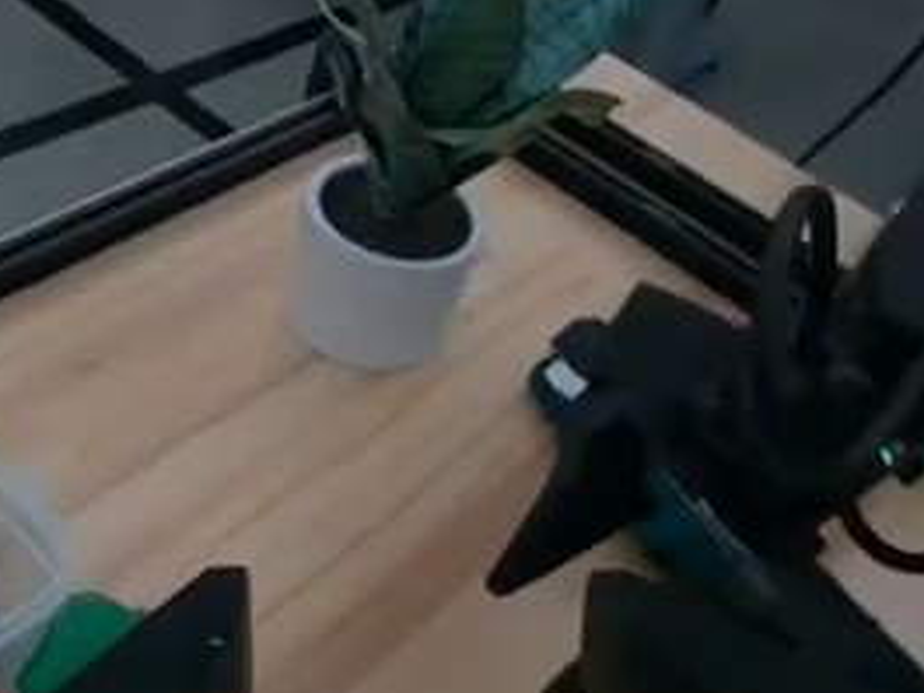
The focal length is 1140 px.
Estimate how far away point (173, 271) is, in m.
0.643
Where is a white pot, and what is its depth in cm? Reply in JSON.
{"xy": [386, 267], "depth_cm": 56.7}
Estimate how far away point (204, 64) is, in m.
2.451
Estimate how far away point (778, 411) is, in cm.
34.6
